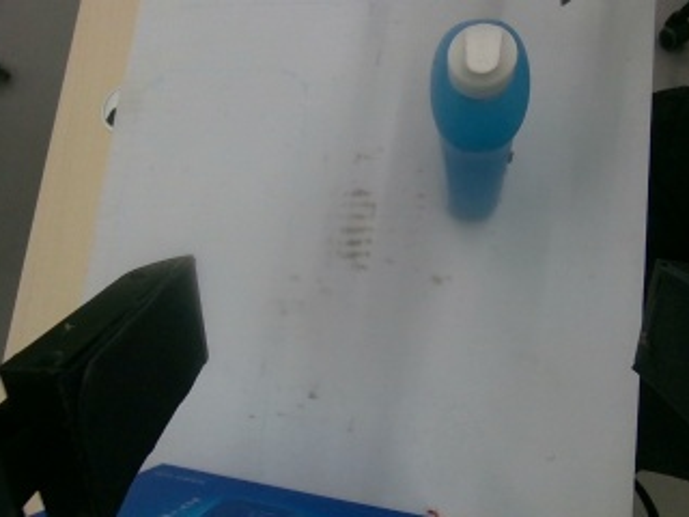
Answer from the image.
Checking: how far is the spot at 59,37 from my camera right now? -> 54.4 inches
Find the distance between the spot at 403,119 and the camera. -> 16.6 inches
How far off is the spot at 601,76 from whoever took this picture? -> 15.2 inches
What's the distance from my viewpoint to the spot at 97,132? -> 20.3 inches
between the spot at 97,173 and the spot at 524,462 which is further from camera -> the spot at 97,173
